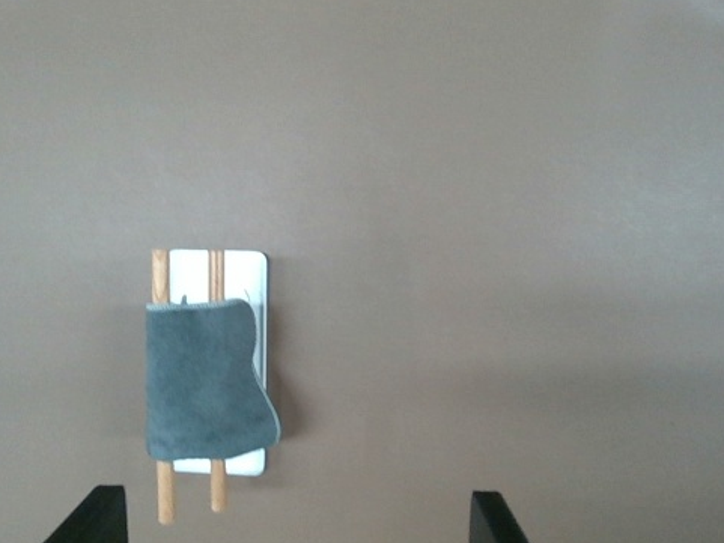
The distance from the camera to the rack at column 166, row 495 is 20in.
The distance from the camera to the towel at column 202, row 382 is 20in.
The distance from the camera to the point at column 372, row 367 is 24in.
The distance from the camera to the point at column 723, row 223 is 24in.
